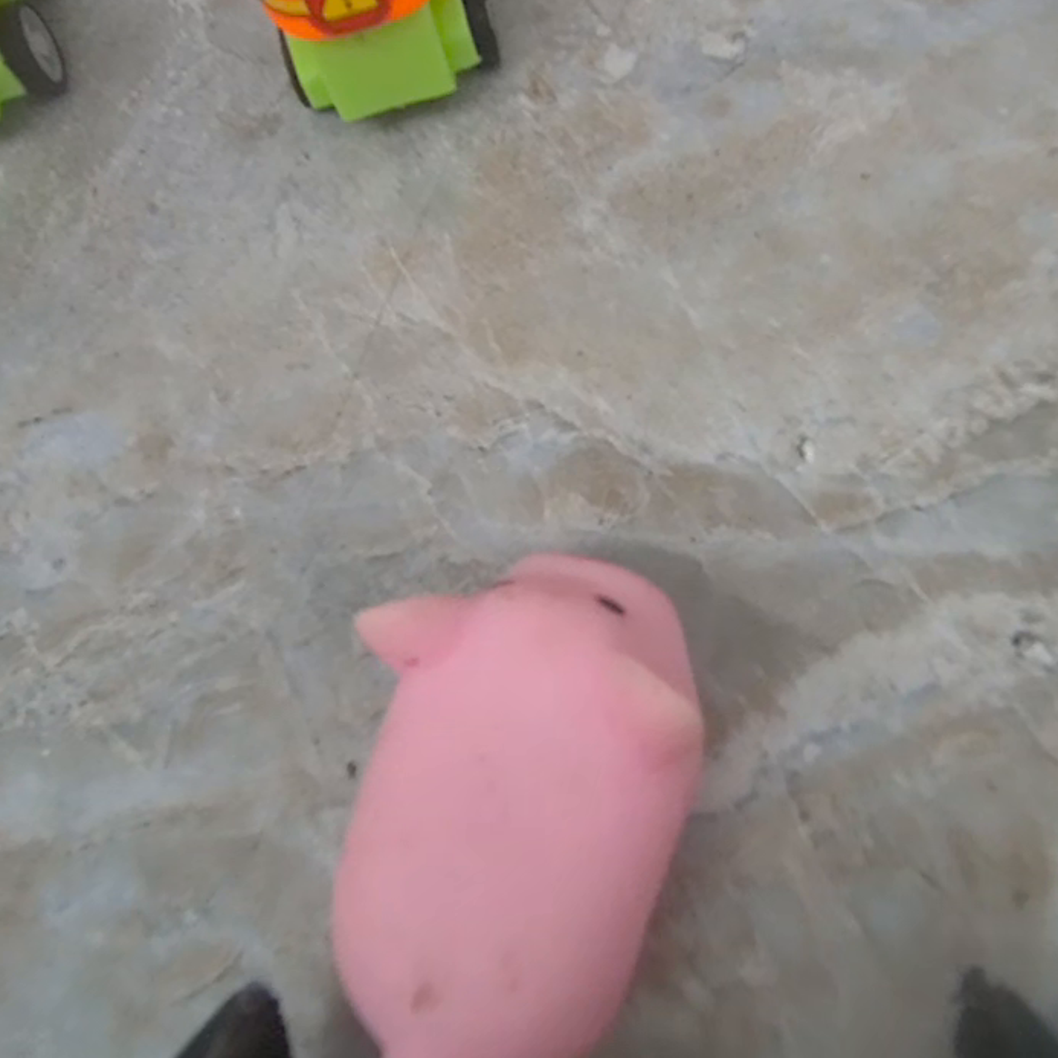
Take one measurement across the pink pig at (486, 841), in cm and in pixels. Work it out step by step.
True size ≈ 2.9 cm
Endpoints: (348, 830), (669, 857)
Size in the image = √((669 - 348)² + (857 - 830)²) = 322 px
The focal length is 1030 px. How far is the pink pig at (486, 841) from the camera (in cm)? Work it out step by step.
Distance from the camera = focal length × true size / size in the image = 1030 × 2.9 / 322 = 9.3 cm
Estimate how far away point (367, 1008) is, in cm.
8.8
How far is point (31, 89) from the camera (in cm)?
15.9
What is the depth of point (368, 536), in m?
0.128
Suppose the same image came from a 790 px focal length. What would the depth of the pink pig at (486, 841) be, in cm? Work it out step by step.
Distance from the camera = focal length × true size / size in the image = 790 × 2.9 / 322 = 7.1 cm
